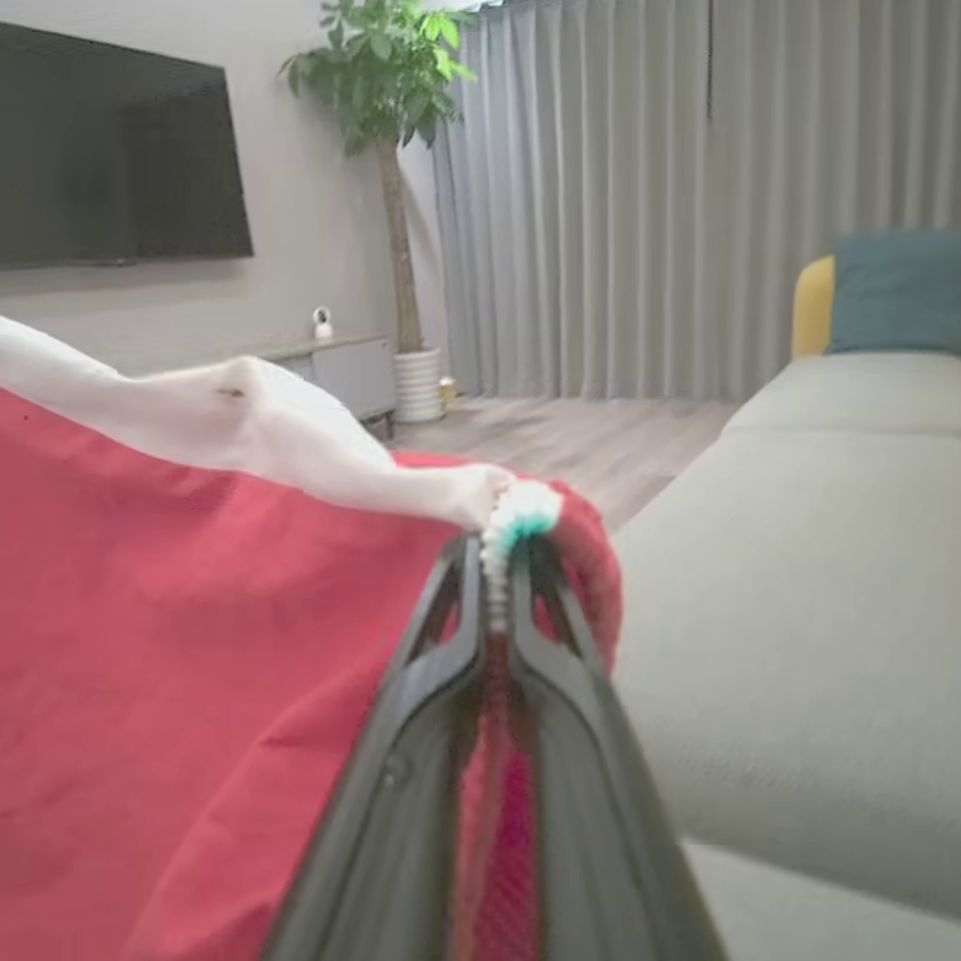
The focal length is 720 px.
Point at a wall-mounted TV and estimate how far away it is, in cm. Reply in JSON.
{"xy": [52, 132], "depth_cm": 224.9}
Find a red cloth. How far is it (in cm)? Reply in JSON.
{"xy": [113, 669], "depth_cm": 17.8}
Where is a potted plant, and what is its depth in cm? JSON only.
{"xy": [381, 61], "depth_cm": 311.2}
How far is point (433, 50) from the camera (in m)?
3.189
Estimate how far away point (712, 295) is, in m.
3.610
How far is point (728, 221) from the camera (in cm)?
348.0
